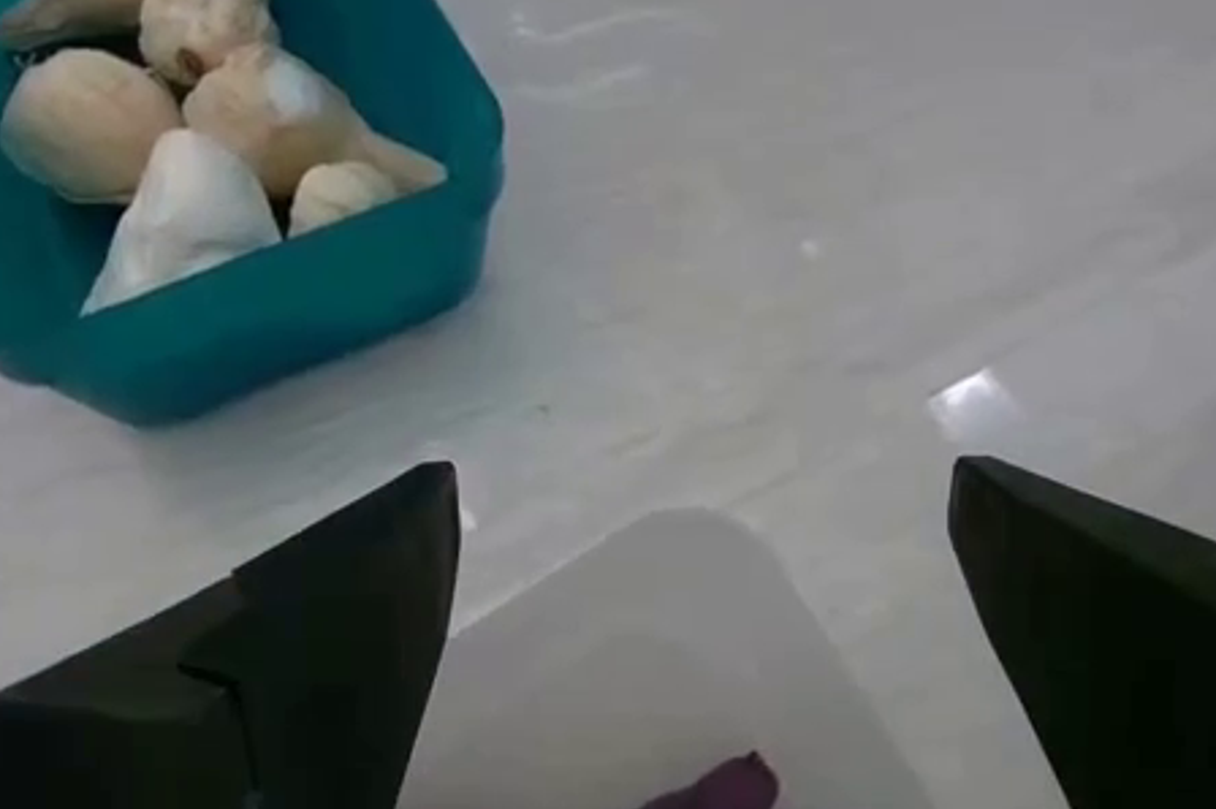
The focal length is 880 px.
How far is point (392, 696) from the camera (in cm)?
8.9
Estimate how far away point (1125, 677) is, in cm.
7.4
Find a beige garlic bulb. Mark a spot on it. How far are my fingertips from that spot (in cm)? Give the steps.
Where the fingertips would meet: at (699, 507), depth ≈ 11.0 cm
Beige garlic bulb: at (204, 14), depth ≈ 25.4 cm
Forward = object depth - fingertip depth = 25.4 - 11.0 = 14.4 cm
Right of the fingertips ≈ -13.0 cm
Down from the fingertips ≈ -11.8 cm
Distance = sqrt(forward^2 + right^2 + down^2) = sqrt(14.4^2 + (-13.0)^2 + (-11.8)^2) = 22.7 cm
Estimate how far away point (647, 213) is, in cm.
27.6
